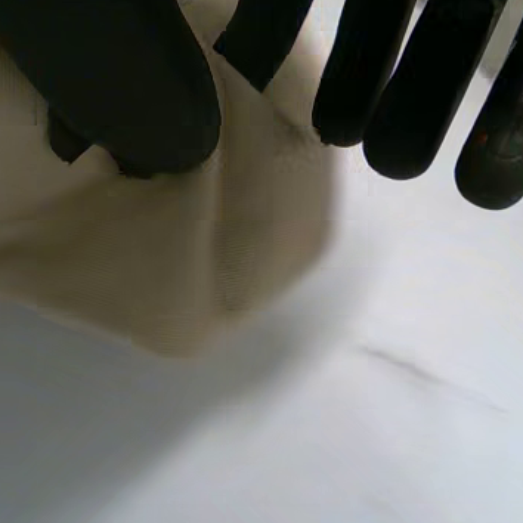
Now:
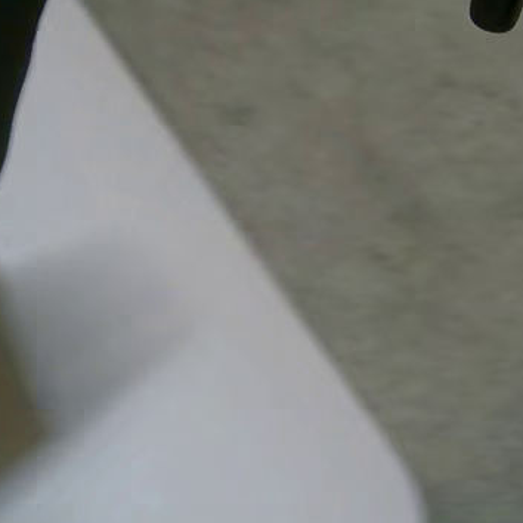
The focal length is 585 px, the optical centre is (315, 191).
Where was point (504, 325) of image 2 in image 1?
out of view
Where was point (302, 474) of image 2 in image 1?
out of view
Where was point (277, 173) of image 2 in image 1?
out of view
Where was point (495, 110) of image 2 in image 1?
out of view
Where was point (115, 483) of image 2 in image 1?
out of view
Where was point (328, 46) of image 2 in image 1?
out of view
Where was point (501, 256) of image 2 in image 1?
out of view
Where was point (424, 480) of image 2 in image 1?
out of view
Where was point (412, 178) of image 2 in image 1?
out of view
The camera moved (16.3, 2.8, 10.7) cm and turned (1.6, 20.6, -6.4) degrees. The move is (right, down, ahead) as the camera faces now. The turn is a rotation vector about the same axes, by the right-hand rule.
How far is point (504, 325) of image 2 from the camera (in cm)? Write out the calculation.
Same point in image 1: out of view, so can't triangulate
Depth by eye: about 57.8 cm
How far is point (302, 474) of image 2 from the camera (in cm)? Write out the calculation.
Same point in image 1: out of view, so can't triangulate
Depth by eye: about 43.9 cm
